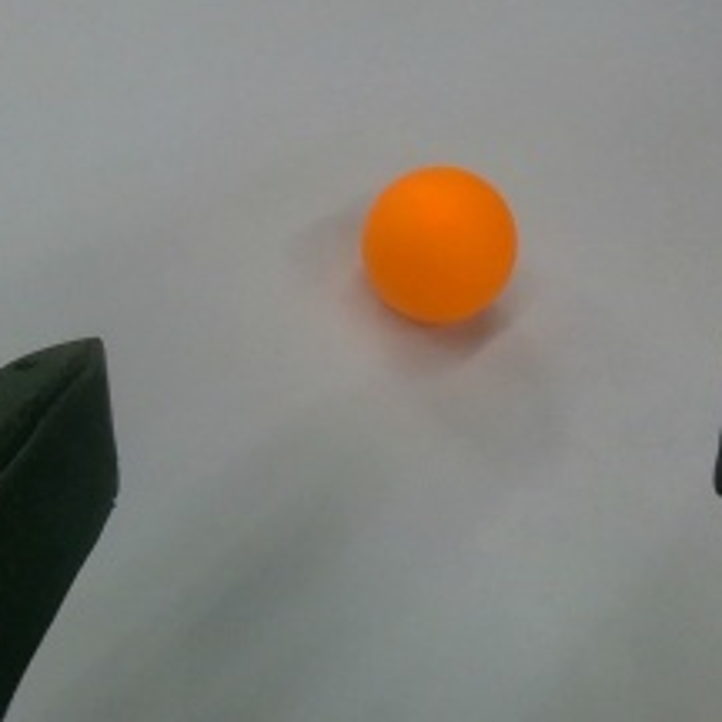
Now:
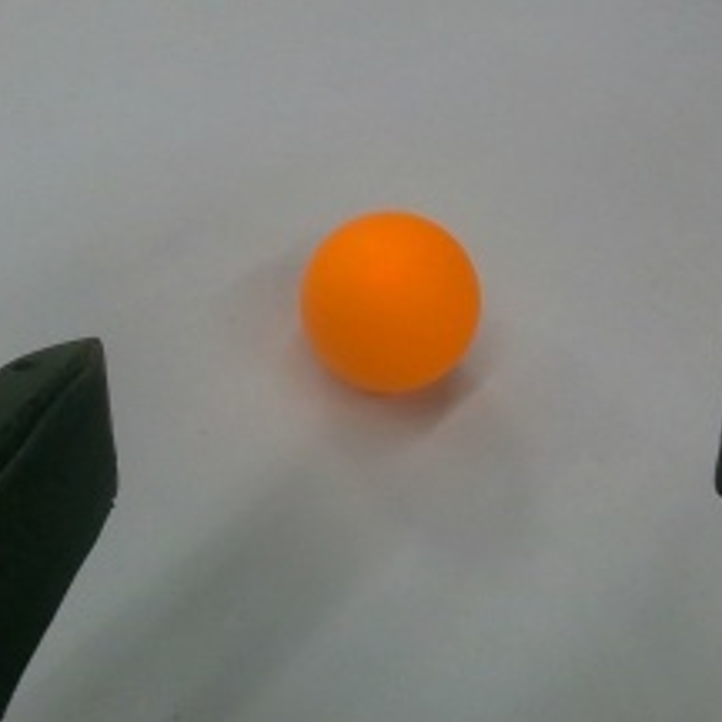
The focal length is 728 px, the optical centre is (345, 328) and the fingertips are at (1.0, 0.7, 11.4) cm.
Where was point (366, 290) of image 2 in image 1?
[421, 231]
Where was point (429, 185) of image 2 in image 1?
[467, 154]
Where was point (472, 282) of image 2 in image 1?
[511, 229]
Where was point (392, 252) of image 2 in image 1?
[443, 201]
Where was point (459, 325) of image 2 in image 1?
[500, 264]
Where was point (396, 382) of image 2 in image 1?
[445, 313]
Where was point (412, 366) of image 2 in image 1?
[460, 298]
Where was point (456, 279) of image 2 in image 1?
[497, 225]
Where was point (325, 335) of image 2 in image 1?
[383, 272]
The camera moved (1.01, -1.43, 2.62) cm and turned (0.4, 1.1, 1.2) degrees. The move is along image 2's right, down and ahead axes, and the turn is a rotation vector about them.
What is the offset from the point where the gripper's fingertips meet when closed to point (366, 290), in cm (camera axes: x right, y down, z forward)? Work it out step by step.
Same point in image 1: (421, 231)
Lens distortion: small
Without the rotation = (421, 231) rotated by (-0.4, -1.1, -1.2) degrees = (405, 235)
Shift in y = 235 - 290 = -55 px
Pixels from centre = 235 - 328 = -93 px
Depth = (focal length * move down - pixels from centre * move ahead) / shift = (728 * (-1.43) - (-93) * 2.62) / (-55) = (-1041.04 - (-243.66)) / (-55) = -797.38 / (-55) = 14.5 cm
Right of the camera = (x - centre x) * depth / focal length = (366 - 345) * 14.5 / 728 = 0.4 cm
Down from the camera = (y - centre y) * depth / focal length = (290 - 328) * 14.5 / 728 = -0.8 cm
Offset = (right, down, depth) - fingertips = (0.4, -0.8, 14.5) - (1.0, 0.7, 11.4) = (-0.6, -1.5, 3.1) cm
Between the fingers? no
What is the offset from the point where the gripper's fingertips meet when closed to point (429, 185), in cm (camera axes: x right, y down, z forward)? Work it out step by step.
Same point in image 1: (467, 154)
Lens distortion: small
Without the rotation = (467, 154) rotated by (-0.4, -1.1, -1.2) degrees = (449, 158)
Shift in y = 158 - 185 = -27 px
Pixels from centre = 158 - 328 = -170 px
Depth = (focal length * move down - pixels from centre * move ahead) / shift = (728 * (-1.43) - (-170) * 2.62) / (-27) = (-1041.04 - (-445.4)) / (-27) = -595.64 / (-27) = 22.1 cm
Right of the camera = (x - centre x) * depth / focal length = (429 - 345) * 22.1 / 728 = 2.6 cm
Down from the camera = (y - centre y) * depth / focal length = (185 - 328) * 22.1 / 728 = -4.3 cm
Offset = (right, down, depth) - fingertips = (2.6, -4.3, 22.1) - (1.0, 0.7, 11.4) = (1.6, -5.0, 10.7) cm
Between the fingers? no
